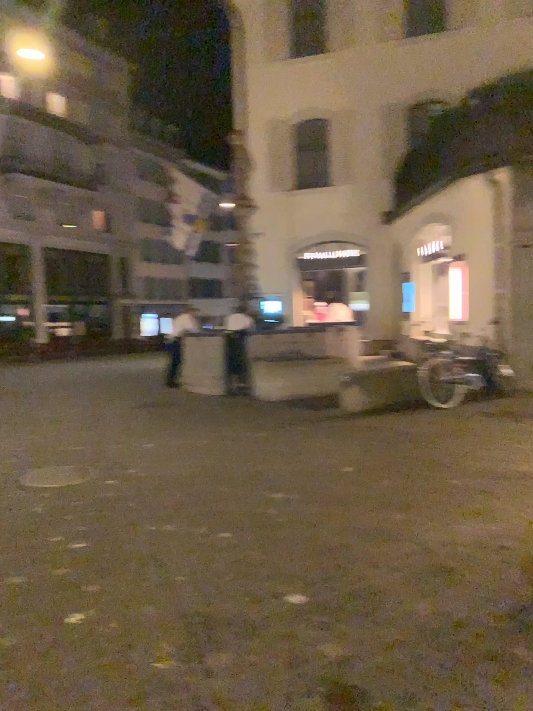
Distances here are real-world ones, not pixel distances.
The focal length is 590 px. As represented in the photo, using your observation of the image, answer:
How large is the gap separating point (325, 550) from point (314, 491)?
103cm

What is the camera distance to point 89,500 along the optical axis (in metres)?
4.90

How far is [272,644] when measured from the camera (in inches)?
108

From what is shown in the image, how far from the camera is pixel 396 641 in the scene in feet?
8.81

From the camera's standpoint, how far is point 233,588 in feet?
10.7

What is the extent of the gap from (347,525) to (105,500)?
207 cm

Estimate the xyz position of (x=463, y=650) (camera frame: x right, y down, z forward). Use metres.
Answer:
(0.87, 1.32, 2.58)

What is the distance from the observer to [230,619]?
117 inches

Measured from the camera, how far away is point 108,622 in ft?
9.80

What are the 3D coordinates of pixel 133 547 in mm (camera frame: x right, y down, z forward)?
(-877, 1324, 3918)

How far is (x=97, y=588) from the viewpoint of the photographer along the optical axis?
3.35 m

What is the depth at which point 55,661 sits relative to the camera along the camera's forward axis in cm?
267

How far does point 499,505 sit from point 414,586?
1286 mm

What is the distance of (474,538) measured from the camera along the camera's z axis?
3656 millimetres

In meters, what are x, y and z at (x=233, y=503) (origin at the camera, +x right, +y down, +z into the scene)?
(-0.25, 1.22, 4.63)
